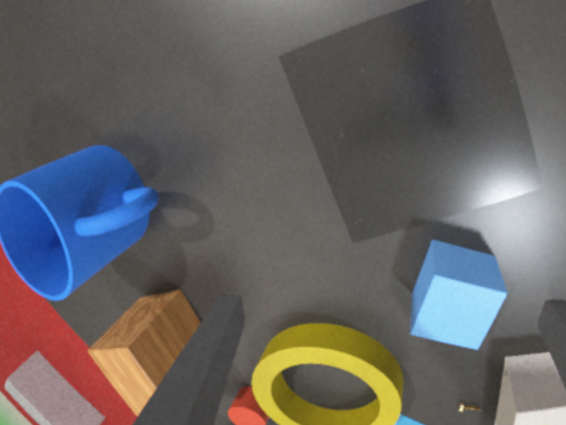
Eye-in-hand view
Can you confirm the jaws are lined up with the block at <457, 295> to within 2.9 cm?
Nope.

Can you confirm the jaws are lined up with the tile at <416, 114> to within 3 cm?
Nope.

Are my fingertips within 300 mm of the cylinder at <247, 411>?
Yep.

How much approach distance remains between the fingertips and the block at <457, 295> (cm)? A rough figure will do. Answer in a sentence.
The gripper's remaining advance to be level with the block at <457, 295> is 6 cm.

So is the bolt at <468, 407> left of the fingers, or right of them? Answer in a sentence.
Compared with the jaws, the bolt at <468, 407> is off to the right.

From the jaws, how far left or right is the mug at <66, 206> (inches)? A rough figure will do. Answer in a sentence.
The left-right offset of the mug at <66, 206> with respect to the end effector is 6 in left.

